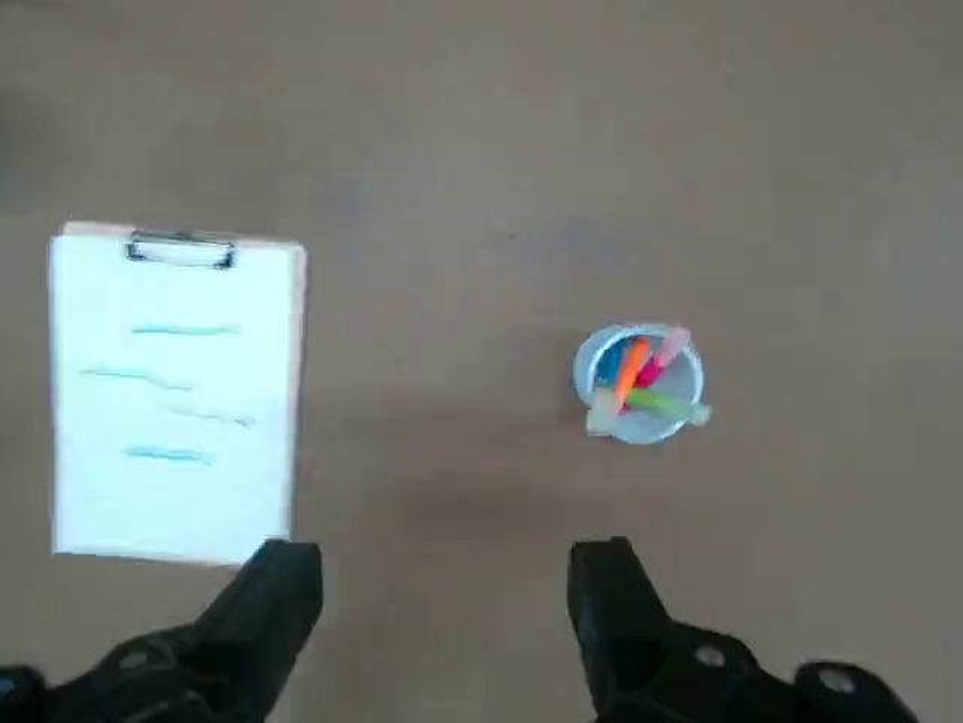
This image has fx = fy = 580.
Operator: Is the strip of image to the left of the white paper seen at [178, 357] narrower than the strip to its right?
Robot: yes
Operator: Would a small pan to the right move the white paper seen at [178, 357] closer to the edge of the picture?
Robot: yes
